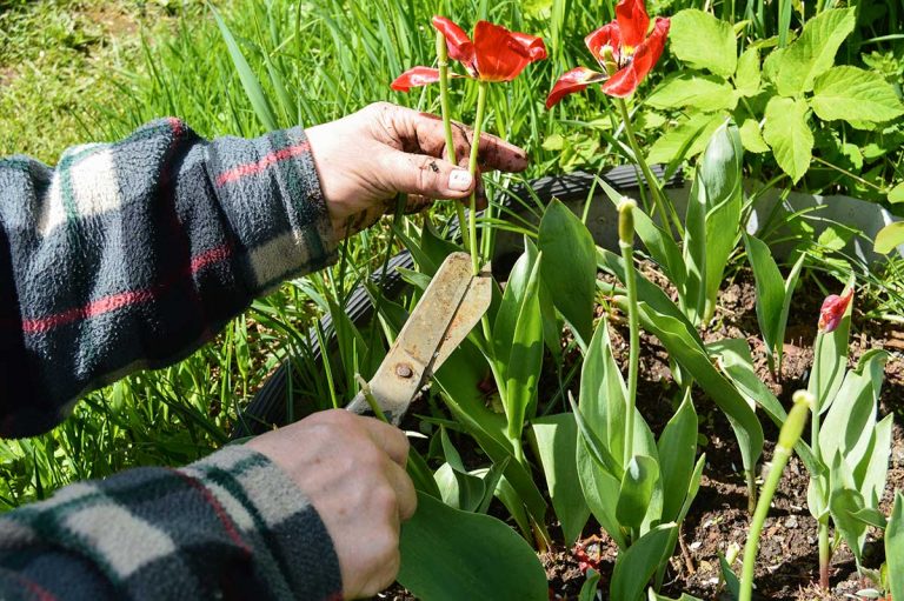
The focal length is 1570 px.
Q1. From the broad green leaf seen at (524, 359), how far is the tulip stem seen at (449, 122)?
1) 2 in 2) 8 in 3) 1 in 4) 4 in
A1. 2)

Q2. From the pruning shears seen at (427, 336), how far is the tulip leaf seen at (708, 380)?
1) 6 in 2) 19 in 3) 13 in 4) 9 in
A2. 4)

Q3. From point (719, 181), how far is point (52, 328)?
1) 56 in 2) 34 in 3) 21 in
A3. 3)

